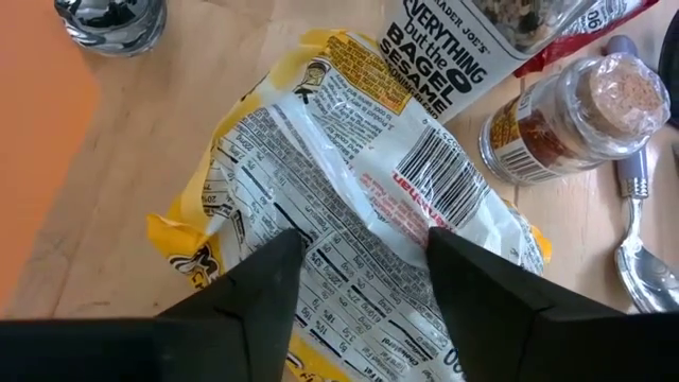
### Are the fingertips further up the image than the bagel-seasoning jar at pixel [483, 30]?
no

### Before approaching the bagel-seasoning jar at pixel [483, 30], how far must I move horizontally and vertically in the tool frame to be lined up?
2.8 centimetres right, then 6.3 centimetres up

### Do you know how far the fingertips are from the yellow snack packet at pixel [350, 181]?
around 2.2 centimetres

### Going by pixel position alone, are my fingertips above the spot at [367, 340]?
yes

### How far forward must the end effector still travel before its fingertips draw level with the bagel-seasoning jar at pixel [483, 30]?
around 0.6 centimetres

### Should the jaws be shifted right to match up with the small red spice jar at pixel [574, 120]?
yes

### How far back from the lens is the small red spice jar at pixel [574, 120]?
around 11.4 centimetres

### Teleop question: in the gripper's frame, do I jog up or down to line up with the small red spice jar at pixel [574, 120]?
up

